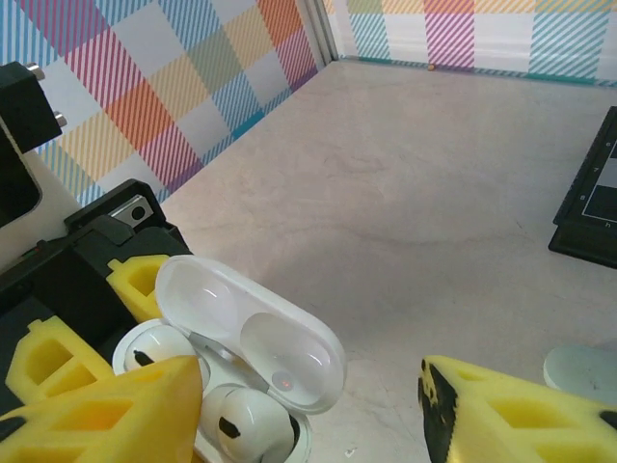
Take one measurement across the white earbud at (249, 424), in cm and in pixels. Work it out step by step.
Actual size: about 2.1 cm
Endpoints: (201, 424), (291, 424)
Apparent size = 291 - 201 = 90 px
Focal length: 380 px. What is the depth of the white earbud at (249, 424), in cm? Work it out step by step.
Depth = focal length * actual size / apparent size = 380 * 2.1 / 90 = 8.9 cm
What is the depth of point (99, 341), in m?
0.15
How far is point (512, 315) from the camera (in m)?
0.34
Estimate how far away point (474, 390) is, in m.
0.07
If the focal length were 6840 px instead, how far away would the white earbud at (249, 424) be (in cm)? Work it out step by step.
Depth = focal length * actual size / apparent size = 6840 * 2.1 / 90 = 159.6 cm
